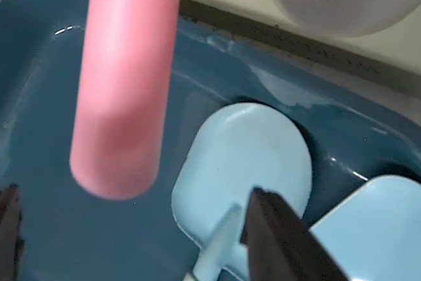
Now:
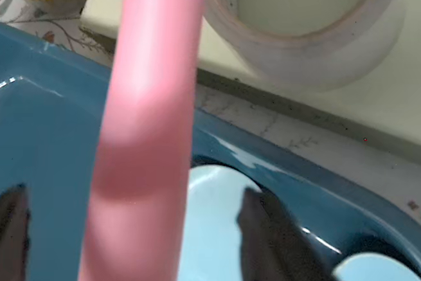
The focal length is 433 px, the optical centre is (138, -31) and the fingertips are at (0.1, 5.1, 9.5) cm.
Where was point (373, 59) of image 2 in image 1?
[404, 8]
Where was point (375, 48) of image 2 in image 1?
out of view
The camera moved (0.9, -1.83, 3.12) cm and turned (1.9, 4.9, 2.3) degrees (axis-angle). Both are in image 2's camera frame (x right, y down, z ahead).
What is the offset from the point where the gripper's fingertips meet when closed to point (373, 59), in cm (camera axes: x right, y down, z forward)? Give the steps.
In image 1: (404, 8)
Lens distortion: small
Without the rotation = (404, 8) rotated by (-1.9, -4.9, -2.3) degrees = (358, 11)
Parallax in y = 11 − 59 = -48 px
Pixels from centre = 11 − (-31) = 42 px
Depth = (focal length × move down − pixels from centre × move ahead) / parallax = (433 × (-1.83) − 42 × 3.12) / (-48) = (-792.39 − 131.04) / (-48) = -923.43 / (-48) = 19.2 cm
Right of the camera ≈ 10.5 cm
Down from the camera ≈ 3.8 cm
From the fingertips = (right, down, depth) − fingertips = (10.5, 3.8, 19.2) − (0.1, 5.1, 9.5) = (10.4, -1.3, 9.7) cm
Would the fingertips close on that exact spot? no
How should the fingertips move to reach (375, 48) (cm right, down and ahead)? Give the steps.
In image 1: out of view, so can't triangulate
Depth ≈ 19.3 cm
Right of the camera ≈ 10.6 cm
Down from the camera ≈ 3.3 cm
From the fingertips = (right, down, depth) − fingertips = (10.6, 3.3, 19.3) − (0.1, 5.1, 9.5) = (10.5, -1.8, 9.8) cm
Would the fingertips close on that exact spot? no
